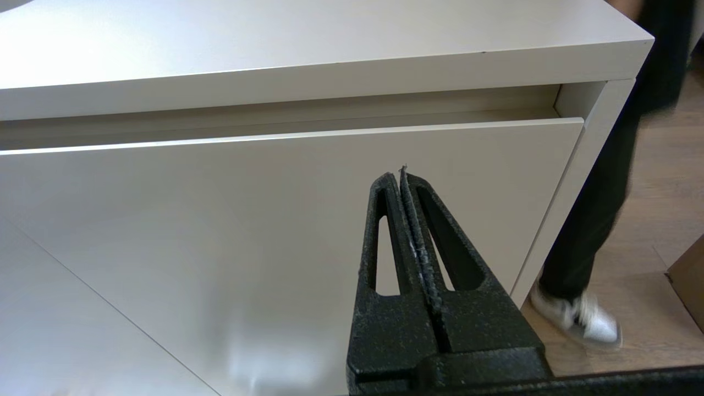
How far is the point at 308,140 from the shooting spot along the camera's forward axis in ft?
0.799

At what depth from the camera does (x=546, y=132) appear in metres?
0.253

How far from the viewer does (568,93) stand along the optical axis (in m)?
0.253

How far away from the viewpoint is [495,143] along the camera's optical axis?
25.6 centimetres

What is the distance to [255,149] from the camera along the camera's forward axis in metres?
0.246

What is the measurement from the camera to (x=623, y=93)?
23.2 cm

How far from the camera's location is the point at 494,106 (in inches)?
10.15

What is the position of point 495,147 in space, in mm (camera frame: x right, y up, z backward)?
(102, 38, -257)

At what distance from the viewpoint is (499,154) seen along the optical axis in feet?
0.856

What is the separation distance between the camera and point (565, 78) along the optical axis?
22.9cm
